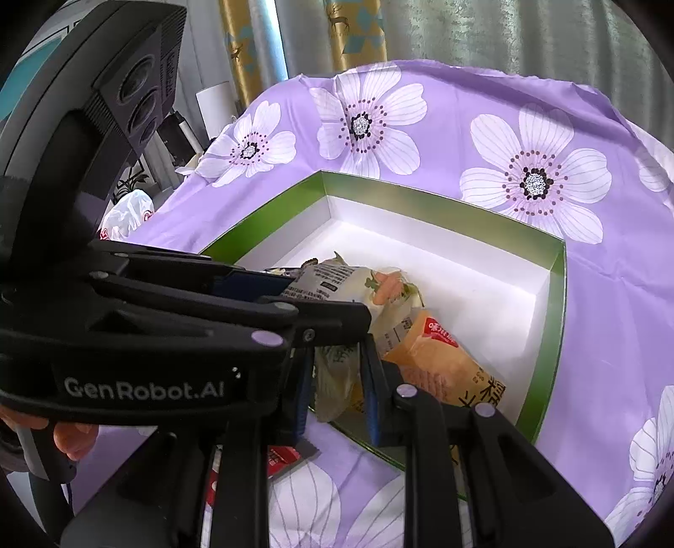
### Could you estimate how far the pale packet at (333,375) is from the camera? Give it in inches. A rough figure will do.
About 4 in.

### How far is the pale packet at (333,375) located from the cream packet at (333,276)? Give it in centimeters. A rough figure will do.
About 5 cm.

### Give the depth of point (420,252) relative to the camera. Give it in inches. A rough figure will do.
About 10 in.

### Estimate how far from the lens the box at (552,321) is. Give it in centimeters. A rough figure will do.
About 13 cm.

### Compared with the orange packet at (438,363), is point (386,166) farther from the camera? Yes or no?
Yes.

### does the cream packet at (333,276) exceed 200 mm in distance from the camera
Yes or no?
No.

